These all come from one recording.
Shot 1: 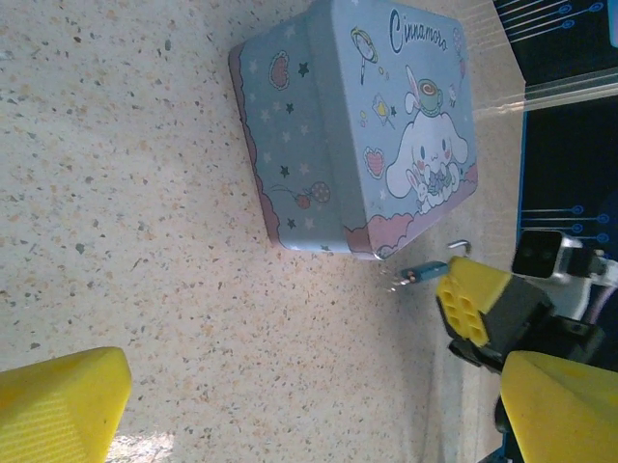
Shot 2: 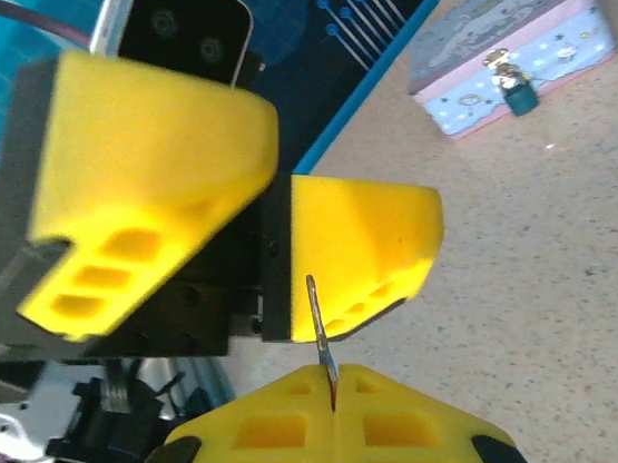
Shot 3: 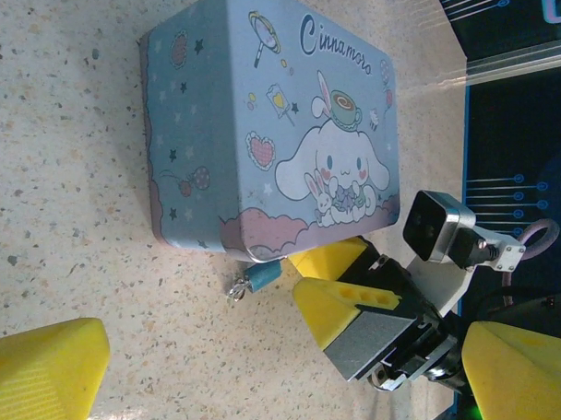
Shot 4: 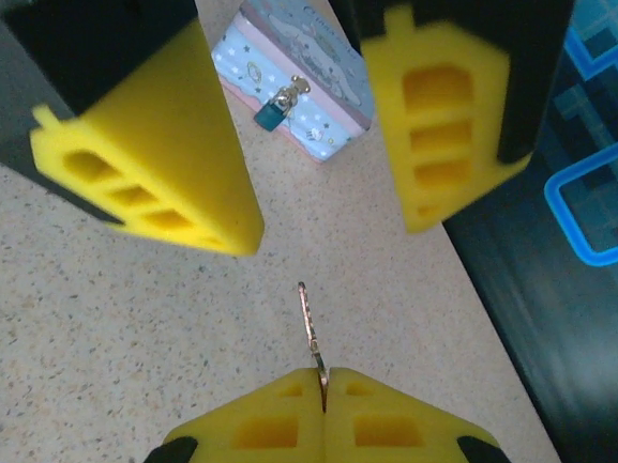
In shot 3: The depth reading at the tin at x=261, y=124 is 162 mm.
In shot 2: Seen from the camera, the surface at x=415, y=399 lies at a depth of 74 mm.
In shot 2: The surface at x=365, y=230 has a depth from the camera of 125 mm.
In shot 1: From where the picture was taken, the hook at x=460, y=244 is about 483 mm away.
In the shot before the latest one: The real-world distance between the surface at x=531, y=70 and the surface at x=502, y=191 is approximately 263 mm.
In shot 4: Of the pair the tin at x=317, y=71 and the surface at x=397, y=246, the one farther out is the surface at x=397, y=246.
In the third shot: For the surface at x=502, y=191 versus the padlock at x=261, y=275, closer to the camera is the padlock at x=261, y=275.
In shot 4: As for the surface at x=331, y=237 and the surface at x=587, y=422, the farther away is the surface at x=587, y=422.
